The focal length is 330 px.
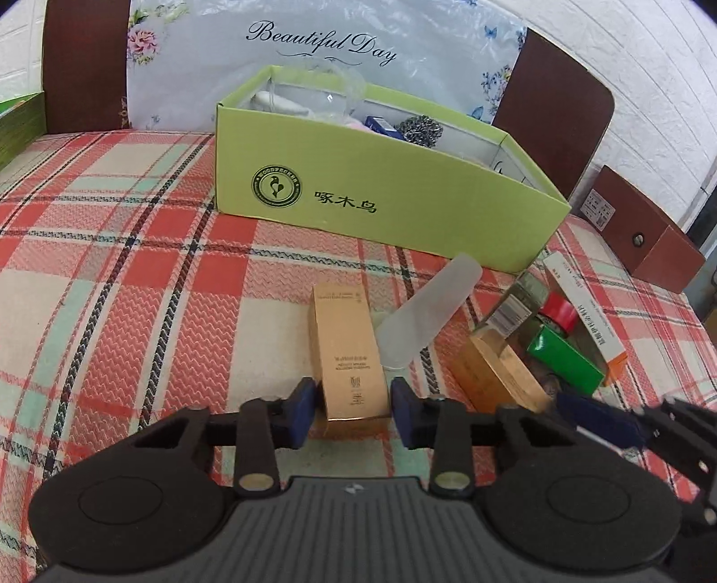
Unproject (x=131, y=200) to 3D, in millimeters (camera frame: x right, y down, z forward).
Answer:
(-185, -86, 222)

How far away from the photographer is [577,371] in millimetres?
175

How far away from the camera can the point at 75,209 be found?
0.653 ft

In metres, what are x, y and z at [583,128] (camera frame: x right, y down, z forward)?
(0.355, -0.270, 0.372)

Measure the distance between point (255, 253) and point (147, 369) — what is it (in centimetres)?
10.6

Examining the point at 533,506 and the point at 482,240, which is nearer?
the point at 533,506

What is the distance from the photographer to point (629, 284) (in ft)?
1.23

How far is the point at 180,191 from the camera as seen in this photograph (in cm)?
24.2

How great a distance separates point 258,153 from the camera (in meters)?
0.20

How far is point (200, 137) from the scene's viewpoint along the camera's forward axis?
32.3 cm

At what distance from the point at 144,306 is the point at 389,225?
0.18 m

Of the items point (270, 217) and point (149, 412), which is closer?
point (149, 412)

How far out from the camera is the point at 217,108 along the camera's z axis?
6.70 inches

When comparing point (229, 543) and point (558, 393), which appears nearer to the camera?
point (229, 543)

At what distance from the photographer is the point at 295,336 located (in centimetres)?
18.5

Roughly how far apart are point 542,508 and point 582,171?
0.58 meters

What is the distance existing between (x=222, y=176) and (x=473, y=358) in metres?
0.20

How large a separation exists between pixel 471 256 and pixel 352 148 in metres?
0.14

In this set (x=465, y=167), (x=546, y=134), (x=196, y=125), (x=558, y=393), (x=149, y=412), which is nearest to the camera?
(x=149, y=412)

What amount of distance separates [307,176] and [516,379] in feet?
0.60

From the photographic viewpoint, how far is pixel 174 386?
146mm

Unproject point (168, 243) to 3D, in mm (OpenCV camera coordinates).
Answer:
(-129, -42, 205)

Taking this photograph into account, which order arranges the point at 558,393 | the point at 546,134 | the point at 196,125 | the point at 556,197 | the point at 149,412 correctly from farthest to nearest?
1. the point at 546,134
2. the point at 196,125
3. the point at 556,197
4. the point at 558,393
5. the point at 149,412
